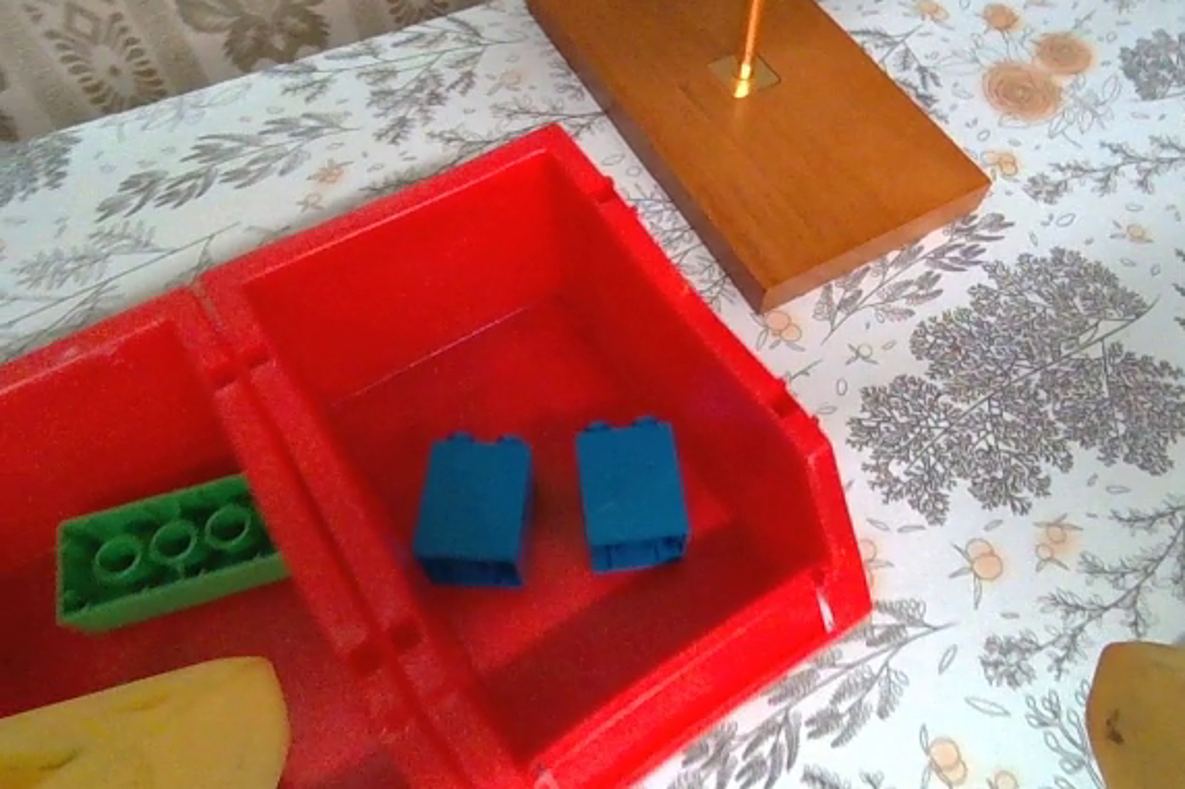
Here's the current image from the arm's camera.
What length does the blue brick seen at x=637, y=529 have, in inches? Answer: Approximately 1.9 inches
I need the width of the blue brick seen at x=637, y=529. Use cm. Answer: Approximately 3.1 centimeters
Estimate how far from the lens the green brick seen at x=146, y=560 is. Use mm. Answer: Approximately 247 millimeters
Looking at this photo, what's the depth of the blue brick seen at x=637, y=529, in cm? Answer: Approximately 24.8 centimeters
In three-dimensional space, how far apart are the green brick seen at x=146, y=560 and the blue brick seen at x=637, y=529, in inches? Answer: Approximately 6.0 inches
